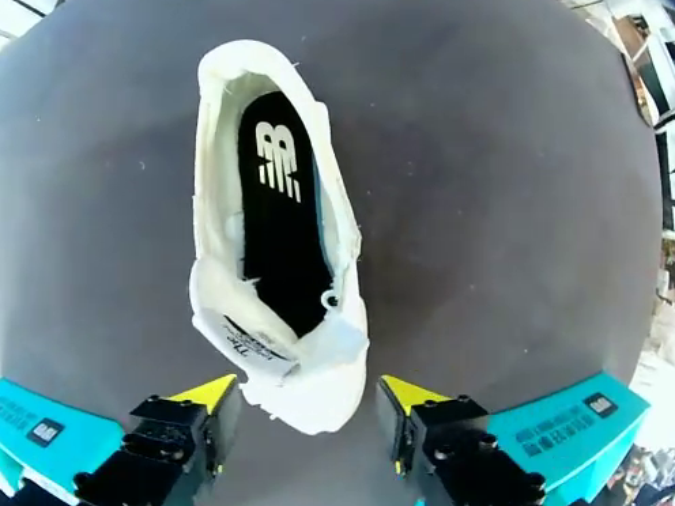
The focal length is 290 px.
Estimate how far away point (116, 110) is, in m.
0.212
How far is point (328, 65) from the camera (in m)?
0.210
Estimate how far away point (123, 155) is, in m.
0.222
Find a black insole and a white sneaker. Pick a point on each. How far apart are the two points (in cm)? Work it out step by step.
Black insole: pixel (283, 256), depth ≈ 20.3 cm
White sneaker: pixel (295, 297), depth ≈ 20.8 cm
Gap across the image ≈ 3.1 cm
Depth gap = 20.8 - 20.3 = 0.5 cm
Distance = √(gap across the image² + depth gap²) = √(3.1² + 0.5²) = 3.1 cm
